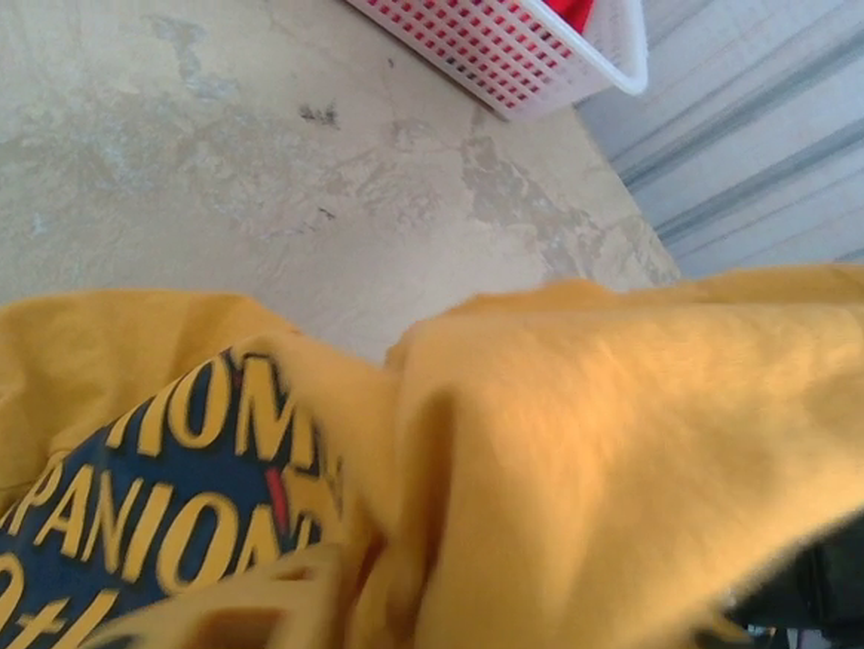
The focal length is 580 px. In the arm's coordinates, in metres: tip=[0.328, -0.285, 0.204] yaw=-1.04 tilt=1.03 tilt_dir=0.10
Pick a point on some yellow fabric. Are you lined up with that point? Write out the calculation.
Yellow fabric: at (567, 452)
Going straight down, the gripper lands at: (402, 563)
Gap right in the image ≈ 0.000 m
Gap up in the image ≈ 0.009 m
Image right, in the arm's axes = (cos(yaw), sin(yaw)) = (cos(-1.04), sin(-1.04)) = (0.506, -0.862)
Image up, in the arm's axes = (-sin(yaw), cos(yaw)) = (0.862, 0.506)
Move = gap right × image right + gap up × image up = 0.000 × (0.506, -0.862) + 0.009 × (0.862, 0.506) = (0.008, 0.005) m
New position = tip + move = (0.328, -0.285) + (0.008, 0.005) = (0.336, -0.280) m
Distance to move = √(0.008² + 0.005²) = 0.009 m
Lined up (within 0.02 m)? 0.009 < 0.02, so yes
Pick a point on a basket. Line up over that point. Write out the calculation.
Basket: at (514, 52)
Going straight down, the gripper lands at: (402, 563)
Gap right in the image ≈ 0.173 m
Gap up in the image ≈ 0.368 m
Image right, in the arm's axes = (cos(yaw), sin(yaw)) = (cos(-1.04), sin(-1.04)) = (0.506, -0.862)
Image up, in the arm's axes = (-sin(yaw), cos(yaw)) = (0.862, 0.506)
Move = gap right × image right + gap up × image up = 0.173 × (0.506, -0.862) + 0.368 × (0.862, 0.506) = (0.405, 0.037) m
New position = tip + move = (0.328, -0.285) + (0.405, 0.037) = (0.733, -0.248) m
Distance to move = √(0.405² + 0.037²) = 0.407 m
Already lined up (within 0.02 m)? 0.407 ≥ 0.02, so no
